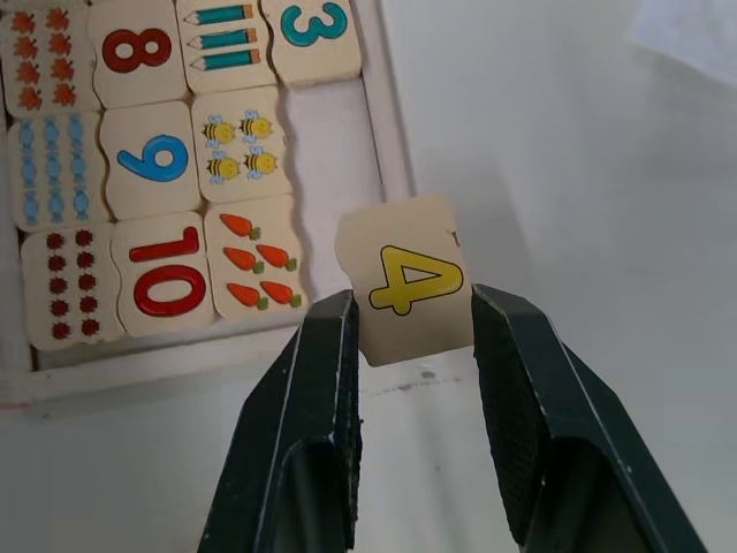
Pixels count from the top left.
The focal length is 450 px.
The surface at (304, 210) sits 14.1 cm from the camera.
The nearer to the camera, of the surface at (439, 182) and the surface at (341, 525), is the surface at (341, 525).
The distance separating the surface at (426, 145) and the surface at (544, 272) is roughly 5.6 cm.
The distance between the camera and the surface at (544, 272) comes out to 14.7 cm.
